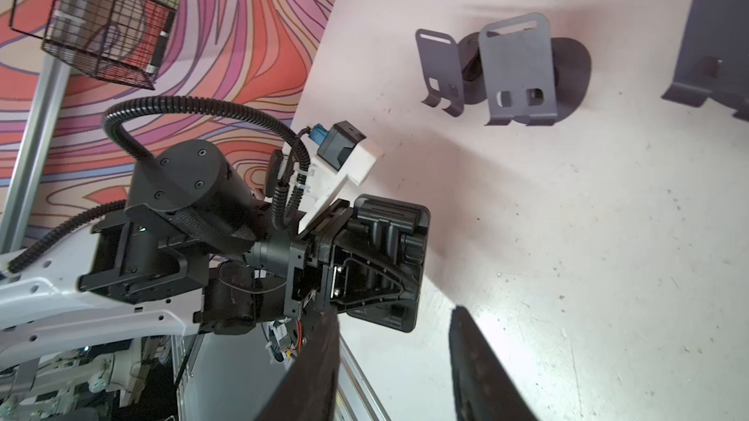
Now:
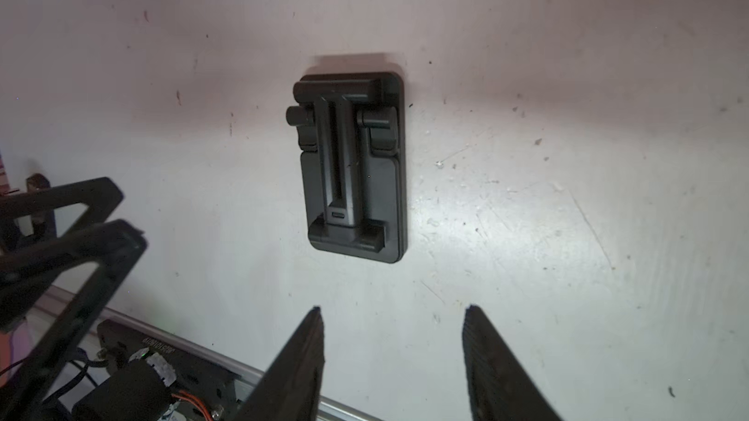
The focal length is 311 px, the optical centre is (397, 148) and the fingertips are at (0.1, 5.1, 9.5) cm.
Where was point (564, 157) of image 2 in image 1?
[574, 316]
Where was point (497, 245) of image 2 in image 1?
[513, 347]
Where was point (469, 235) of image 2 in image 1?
[498, 329]
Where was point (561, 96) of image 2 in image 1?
[585, 278]
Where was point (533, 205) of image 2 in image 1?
[544, 335]
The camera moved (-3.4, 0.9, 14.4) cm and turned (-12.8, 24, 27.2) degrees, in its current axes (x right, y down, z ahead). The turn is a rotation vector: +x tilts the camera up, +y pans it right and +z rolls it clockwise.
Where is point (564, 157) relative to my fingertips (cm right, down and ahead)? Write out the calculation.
In image 1: (574, 316)
Lens distortion: small
Corrected for the turn = (574, 316) rotated by (12.8, -24, -27.2) degrees = (455, 168)
Disparity in x = 455 - 564 = -109 px
Pixels from centre = 455 - 397 = 58 px
Depth = (focal length * move right - pixels from centre * move ahead) / disparity = (311 * (-3.4) - 58 * 14.4) / (-109) = (-1057.4 - 835.2) / (-109) = -1892.6 / (-109) = 17.4 cm
Right of the camera = (x - centre x) * depth / focal length = (564 - 397) * 17.4 / 311 = 9.3 cm
Down from the camera = (y - centre y) * depth / focal length = (157 - 148) * 17.4 / 311 = 0.5 cm
From the fingertips = (right, down, depth) - fingertips = (9.3, 0.5, 17.4) - (0.1, 5.1, 9.5) = (9.2, -4.6, 7.9) cm
Between the fingers? no
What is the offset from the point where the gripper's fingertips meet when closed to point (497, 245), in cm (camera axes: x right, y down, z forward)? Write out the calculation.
In image 1: (513, 347)
Lens distortion: small, but non-square pixels can throw off triangulation
Depth ≈ 18.9 cm
Right of the camera ≈ 6.1 cm
Down from the camera ≈ 5.5 cm
From the fingertips = (right, down, depth) - fingertips = (6.1, 5.5, 18.9) - (0.1, 5.1, 9.5) = (6.0, 0.4, 9.4) cm
Between the fingers? no
